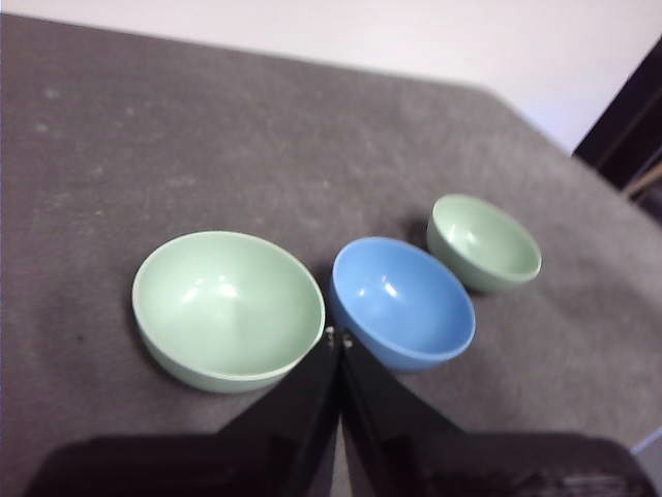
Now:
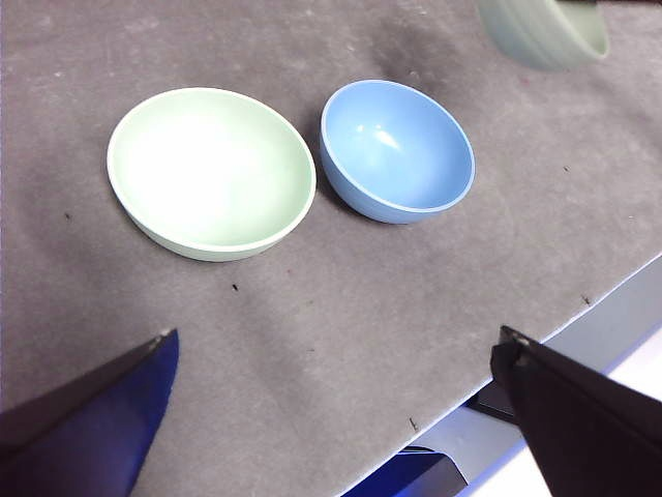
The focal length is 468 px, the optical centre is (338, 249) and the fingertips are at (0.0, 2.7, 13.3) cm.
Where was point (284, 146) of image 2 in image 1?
[297, 287]
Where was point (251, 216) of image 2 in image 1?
[259, 350]
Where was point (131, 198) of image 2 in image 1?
[148, 323]
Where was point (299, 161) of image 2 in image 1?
[310, 300]
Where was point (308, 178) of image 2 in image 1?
[318, 317]
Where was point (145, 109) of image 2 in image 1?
[172, 246]
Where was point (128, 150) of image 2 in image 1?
[153, 281]
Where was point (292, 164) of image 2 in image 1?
[303, 303]
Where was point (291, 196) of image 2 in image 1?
[300, 332]
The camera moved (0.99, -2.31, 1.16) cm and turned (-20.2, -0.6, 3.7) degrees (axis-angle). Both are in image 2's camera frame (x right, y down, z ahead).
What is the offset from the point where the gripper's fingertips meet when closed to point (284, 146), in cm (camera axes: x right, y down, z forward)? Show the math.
Same point in image 1: (297, 287)
Lens distortion: small
Without the rotation = (297, 287) rotated by (20.2, 0.6, -3.7) degrees = (298, 121)
Disparity in y = 121 - 146 = -25 px
Pixels from centre = 121 - 249 = -128 px
Depth = (focal length * move down - pixels from centre * move ahead) / disparity = (468 * (-2.31) - (-128) * 1.16) / (-25) = (-1081.08 - (-148.48)) / (-25) = -932.6 / (-25) = 37.3 cm
Right of the camera = (x - centre x) * depth / focal length = (284 - 338) * 37.3 / 468 = -4.3 cm
Down from the camera = (y - centre y) * depth / focal length = (146 - 249) * 37.3 / 468 = -8.2 cm
From the fingertips = (right, down, depth) - fingertips = (-4.3, -8.2, 37.3) - (0.0, 2.7, 13.3) = (-4.3, -10.9, 24.0) cm
Would closing now pinch that exact spot? no
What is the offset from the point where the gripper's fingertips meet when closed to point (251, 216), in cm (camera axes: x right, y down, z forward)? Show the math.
Same point in image 1: (259, 350)
Lens distortion: small
Without the rotation = (259, 350) rotated by (20.2, 0.6, -3.7) degrees = (266, 188)
Disparity in y = 188 - 216 = -28 px
Pixels from centre = 188 - 249 = -61 px
Depth = (focal length * move down - pixels from centre * move ahead) / disparity = (468 * (-2.31) - (-61) * 1.16) / (-28) = (-1081.08 - (-70.76)) / (-28) = -1010.32 / (-28) = 36.1 cm
Right of the camera = (x - centre x) * depth / focal length = (251 - 338) * 36.1 / 468 = -6.7 cm
Down from the camera = (y - centre y) * depth / focal length = (216 - 249) * 36.1 / 468 = -2.5 cm
From the fingertips = (right, down, depth) - fingertips = (-6.7, -2.5, 36.1) - (0.0, 2.7, 13.3) = (-6.7, -5.2, 22.8) cm
Would closing now pinch that exact spot? no
